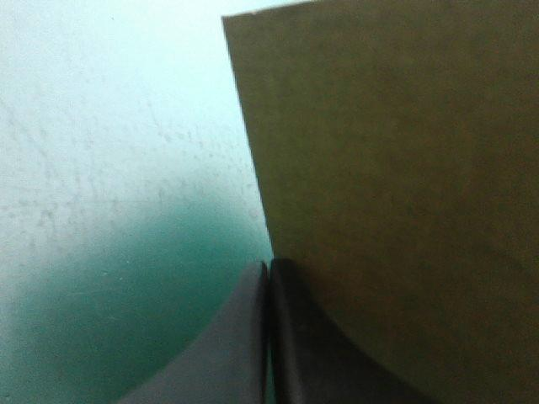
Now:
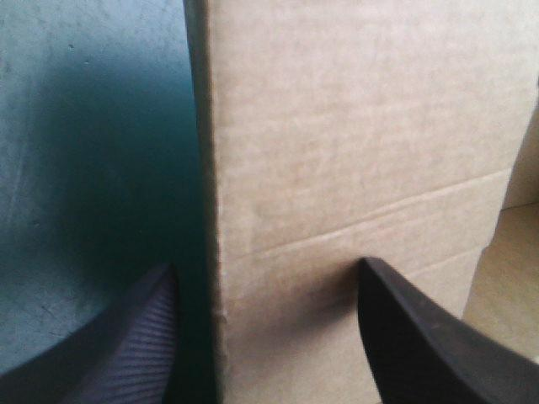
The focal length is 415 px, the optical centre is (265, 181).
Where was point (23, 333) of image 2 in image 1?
out of view
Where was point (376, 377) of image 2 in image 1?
on the gripper
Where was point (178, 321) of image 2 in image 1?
on the gripper
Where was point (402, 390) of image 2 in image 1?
on the gripper
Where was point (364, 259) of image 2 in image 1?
on the gripper
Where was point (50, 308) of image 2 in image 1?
out of view
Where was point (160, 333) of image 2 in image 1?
on the gripper
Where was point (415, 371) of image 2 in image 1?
on the gripper
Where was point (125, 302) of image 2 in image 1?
on the gripper
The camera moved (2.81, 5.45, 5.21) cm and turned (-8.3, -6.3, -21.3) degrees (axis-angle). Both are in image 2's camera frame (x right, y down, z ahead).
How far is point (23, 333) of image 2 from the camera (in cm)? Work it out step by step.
In image 1: out of view, so can't triangulate
Depth: about 20.5 cm
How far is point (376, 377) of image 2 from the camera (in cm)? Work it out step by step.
In image 1: it moves with the camera, so can't triangulate
Depth: about 10.6 cm
